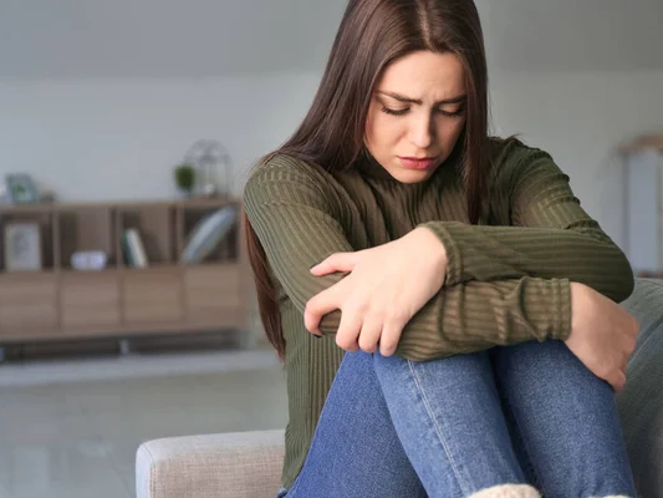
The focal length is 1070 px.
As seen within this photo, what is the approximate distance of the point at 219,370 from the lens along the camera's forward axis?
497cm

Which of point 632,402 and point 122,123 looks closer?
point 632,402

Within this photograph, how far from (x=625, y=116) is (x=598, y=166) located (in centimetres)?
35

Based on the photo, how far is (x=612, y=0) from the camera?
21.0ft

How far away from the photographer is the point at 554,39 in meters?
6.34

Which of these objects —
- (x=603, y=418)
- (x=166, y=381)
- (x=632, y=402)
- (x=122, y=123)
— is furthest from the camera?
(x=122, y=123)

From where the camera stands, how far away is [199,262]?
18.1 feet

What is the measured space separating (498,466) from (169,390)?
3.54m

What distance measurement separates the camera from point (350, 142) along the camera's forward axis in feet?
4.93

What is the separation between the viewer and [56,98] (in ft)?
18.2

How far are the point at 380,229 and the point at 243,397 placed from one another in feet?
9.47

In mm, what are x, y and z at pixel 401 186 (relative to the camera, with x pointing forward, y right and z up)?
(1580, 103, 93)

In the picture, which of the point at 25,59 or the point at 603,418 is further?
the point at 25,59

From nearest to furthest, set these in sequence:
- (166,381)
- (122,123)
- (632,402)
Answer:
1. (632,402)
2. (166,381)
3. (122,123)

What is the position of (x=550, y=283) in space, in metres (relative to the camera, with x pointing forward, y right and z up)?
(1.20, 0.25, -0.04)

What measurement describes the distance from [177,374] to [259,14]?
2.07 m

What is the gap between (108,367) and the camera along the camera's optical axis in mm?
5068

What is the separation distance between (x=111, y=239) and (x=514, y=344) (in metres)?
4.55

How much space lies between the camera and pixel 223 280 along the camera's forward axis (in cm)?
543

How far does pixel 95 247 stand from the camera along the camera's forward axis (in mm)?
5605

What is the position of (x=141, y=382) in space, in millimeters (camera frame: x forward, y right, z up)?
(4698, -837, -588)

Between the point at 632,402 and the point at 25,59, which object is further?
the point at 25,59

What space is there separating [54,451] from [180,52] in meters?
2.75
